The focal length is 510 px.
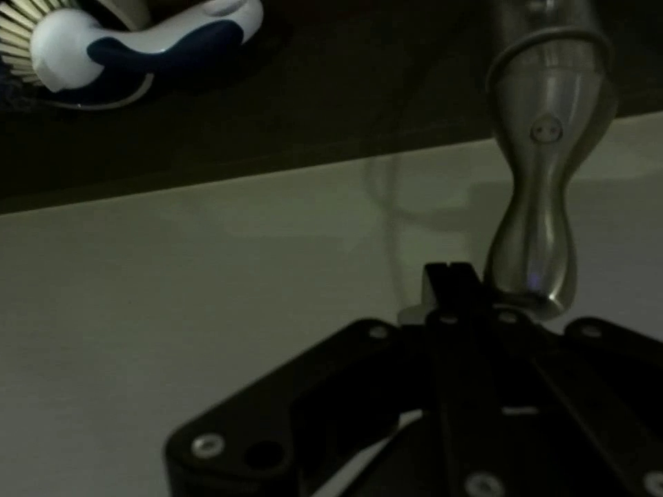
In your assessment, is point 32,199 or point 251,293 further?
point 32,199

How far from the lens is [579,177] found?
28.9 centimetres

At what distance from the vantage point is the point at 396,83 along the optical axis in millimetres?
328

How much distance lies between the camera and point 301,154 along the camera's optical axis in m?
0.343

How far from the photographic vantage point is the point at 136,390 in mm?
331

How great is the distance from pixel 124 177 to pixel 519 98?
0.951 feet

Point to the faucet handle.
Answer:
(541,175)

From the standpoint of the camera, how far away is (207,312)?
1.101ft

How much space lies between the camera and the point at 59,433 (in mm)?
336

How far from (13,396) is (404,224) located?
288 millimetres

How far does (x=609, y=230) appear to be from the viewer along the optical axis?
0.276 m

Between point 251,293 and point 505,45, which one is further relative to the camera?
point 251,293

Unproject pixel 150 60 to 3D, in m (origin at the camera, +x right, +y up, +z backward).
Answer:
(-0.109, 0.114, -0.315)

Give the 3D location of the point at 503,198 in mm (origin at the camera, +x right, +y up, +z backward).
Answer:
(104, 30, -300)

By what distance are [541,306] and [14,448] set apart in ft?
1.143

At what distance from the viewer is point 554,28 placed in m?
0.190

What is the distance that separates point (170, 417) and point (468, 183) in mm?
233

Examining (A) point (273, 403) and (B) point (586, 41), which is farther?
(B) point (586, 41)
